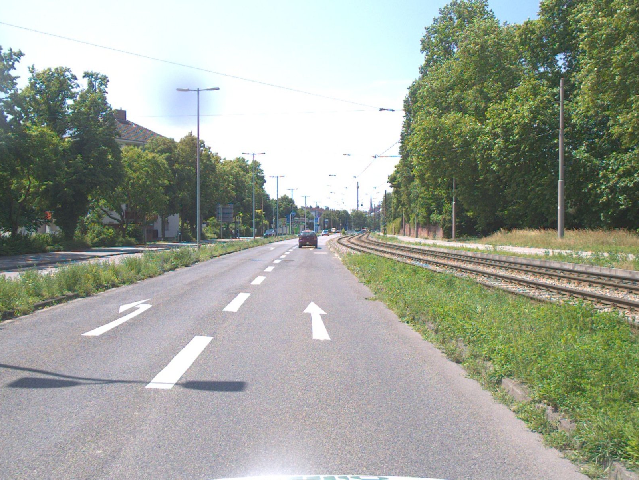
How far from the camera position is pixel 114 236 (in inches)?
2276

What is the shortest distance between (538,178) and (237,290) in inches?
1593

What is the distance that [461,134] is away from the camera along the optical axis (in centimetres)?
5651

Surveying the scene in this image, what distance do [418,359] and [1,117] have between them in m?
34.0

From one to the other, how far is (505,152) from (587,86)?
1697cm

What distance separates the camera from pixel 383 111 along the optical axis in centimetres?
2527

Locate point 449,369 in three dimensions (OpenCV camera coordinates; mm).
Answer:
(1491, 1411, 7461)

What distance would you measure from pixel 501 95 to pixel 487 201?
913cm

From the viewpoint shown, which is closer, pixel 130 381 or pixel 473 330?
pixel 130 381

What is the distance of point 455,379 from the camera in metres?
6.95

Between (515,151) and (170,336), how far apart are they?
47181 millimetres

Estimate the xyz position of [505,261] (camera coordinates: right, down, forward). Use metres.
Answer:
(8.09, 0.91, 28.38)

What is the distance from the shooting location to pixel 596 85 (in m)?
35.3

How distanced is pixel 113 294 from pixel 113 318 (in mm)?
4076

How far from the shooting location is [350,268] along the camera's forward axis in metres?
26.3

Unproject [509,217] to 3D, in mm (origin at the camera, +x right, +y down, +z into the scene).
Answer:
(16781, -1949, 57388)

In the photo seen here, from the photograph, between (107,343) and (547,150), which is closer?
(107,343)

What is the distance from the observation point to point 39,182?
134 feet

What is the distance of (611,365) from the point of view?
205 inches

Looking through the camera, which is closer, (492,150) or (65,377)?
(65,377)

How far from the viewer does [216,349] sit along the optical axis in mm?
8357

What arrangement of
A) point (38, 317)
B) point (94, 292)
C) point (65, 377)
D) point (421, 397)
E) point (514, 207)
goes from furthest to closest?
1. point (514, 207)
2. point (94, 292)
3. point (38, 317)
4. point (65, 377)
5. point (421, 397)

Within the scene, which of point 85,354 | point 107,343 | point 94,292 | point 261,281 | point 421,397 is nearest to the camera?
point 421,397
